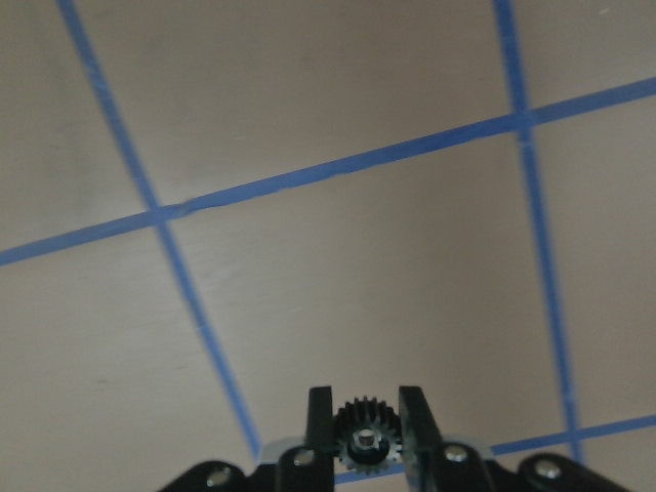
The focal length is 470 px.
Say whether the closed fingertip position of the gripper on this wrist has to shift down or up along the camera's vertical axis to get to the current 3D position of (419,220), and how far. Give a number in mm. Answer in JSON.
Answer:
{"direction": "up", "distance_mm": 74}

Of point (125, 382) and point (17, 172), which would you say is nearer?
point (17, 172)

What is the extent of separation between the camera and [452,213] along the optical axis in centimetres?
30.2

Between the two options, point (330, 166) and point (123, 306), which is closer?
point (330, 166)

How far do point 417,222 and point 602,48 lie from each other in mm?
143

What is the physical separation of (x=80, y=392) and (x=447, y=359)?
0.912ft

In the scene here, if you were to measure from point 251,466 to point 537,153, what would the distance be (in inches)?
12.40

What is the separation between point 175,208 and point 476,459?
9.91 inches

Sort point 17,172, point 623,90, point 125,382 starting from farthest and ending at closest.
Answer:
point 125,382, point 17,172, point 623,90

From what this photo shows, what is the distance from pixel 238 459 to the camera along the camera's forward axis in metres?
0.378

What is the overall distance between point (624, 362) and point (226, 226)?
0.293 meters

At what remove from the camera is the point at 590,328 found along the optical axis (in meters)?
0.325

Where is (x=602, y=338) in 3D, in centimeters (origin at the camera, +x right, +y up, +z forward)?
(18.6, -6.7, 32.7)

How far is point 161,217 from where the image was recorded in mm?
312

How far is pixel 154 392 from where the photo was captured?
0.359 m

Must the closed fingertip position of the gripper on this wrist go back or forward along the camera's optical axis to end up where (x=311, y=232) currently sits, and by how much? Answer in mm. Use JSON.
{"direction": "forward", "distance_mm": 151}

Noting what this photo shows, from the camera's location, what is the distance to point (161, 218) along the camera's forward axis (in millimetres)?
312

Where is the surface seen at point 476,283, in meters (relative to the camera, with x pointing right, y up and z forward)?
(0.095, -0.027, 0.318)

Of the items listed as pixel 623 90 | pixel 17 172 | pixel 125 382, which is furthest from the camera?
pixel 125 382

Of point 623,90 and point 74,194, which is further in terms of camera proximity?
point 74,194

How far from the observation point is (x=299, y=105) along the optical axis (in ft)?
0.934

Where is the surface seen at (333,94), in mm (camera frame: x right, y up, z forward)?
(0, 88, 282)

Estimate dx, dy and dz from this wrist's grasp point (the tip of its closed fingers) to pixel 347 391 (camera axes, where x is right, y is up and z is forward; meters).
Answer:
(-0.001, -0.050, 0.192)

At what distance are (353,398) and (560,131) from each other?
230 millimetres

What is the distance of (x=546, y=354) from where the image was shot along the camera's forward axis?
0.333 meters

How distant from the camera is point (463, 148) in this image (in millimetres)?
289

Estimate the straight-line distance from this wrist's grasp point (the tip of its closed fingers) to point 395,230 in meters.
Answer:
0.166
